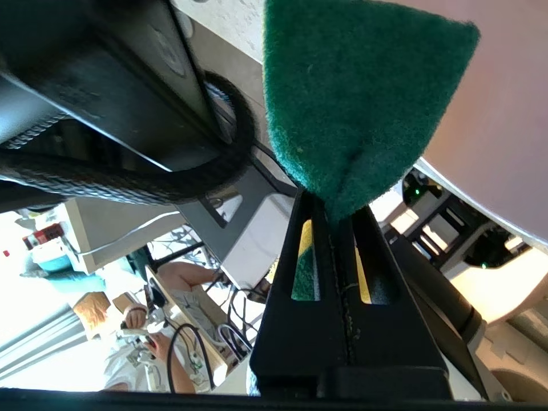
Q: Measure the straight-line distance from pixel [17, 324] to pixel [249, 221]. (Unit: inches) Reply in plain English.
A: ~177.0 in
Q: Along the camera's viewing axis, how much farther is pixel [230, 230] than pixel [345, 191] (inches)? Reply in plain English.
A: Estimated 13.2 in.
Q: What is the distance between the camera and pixel [17, 324] (inches)? Reply in plain English.
A: Pixel [17, 324] sits about 152.9 in away.
Q: Kindly provide the distance between pixel [230, 230] and pixel [345, 191]. (Unit: inches) Reply in plain English.
A: That's roughly 13.5 in.
Q: Does the camera see pixel [209, 324] at a greater distance than pixel [477, 286]? True or false?
A: True.
